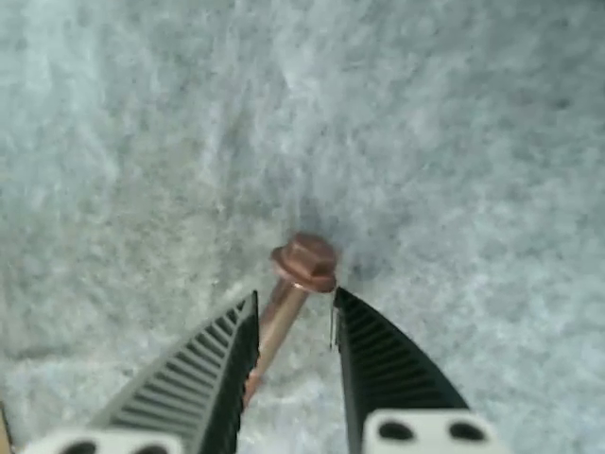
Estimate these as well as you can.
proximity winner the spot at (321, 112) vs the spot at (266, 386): The spot at (321, 112)
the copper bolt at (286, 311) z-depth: 12.5 cm
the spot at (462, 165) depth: 12.2 cm
